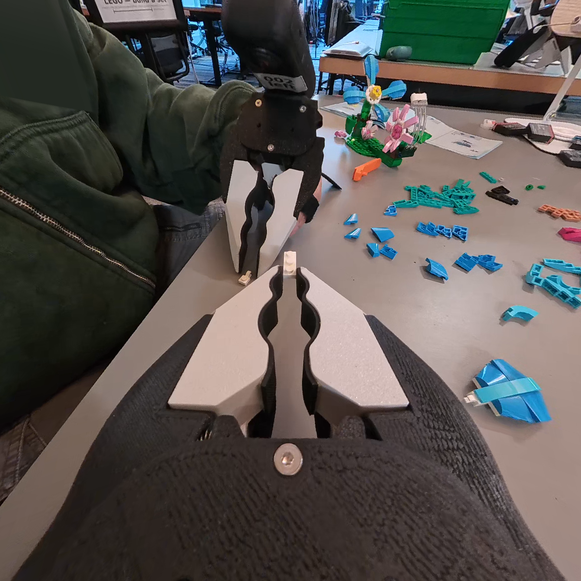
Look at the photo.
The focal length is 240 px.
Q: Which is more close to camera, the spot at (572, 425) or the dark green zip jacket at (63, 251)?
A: The spot at (572, 425).
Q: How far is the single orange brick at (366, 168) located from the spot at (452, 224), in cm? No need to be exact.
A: Just about 15 cm.
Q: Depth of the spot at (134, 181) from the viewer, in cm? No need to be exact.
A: About 31 cm from the camera.
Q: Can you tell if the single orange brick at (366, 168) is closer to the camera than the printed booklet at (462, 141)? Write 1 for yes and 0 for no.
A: 1
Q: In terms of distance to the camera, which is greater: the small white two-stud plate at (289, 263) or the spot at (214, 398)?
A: I'd go with the small white two-stud plate at (289, 263).
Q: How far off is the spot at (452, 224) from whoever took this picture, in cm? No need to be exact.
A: Depth: 30 cm.
